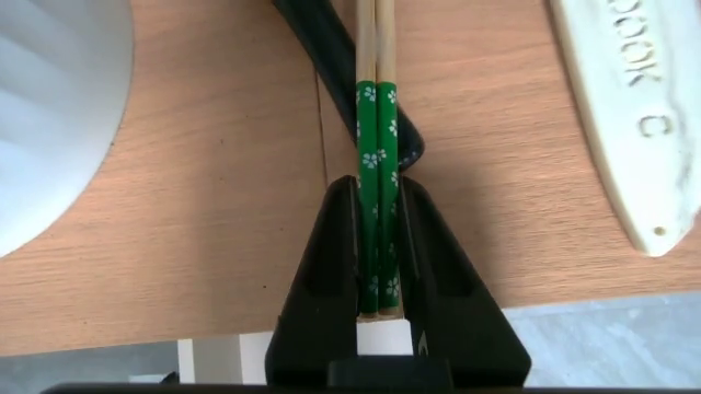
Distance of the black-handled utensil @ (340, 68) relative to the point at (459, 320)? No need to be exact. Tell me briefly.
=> ~9 cm
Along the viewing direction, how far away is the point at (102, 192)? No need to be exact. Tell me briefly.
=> 15 cm.
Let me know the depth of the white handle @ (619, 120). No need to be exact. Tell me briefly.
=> About 12 cm.
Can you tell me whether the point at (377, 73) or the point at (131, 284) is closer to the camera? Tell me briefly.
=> Going with the point at (377, 73).
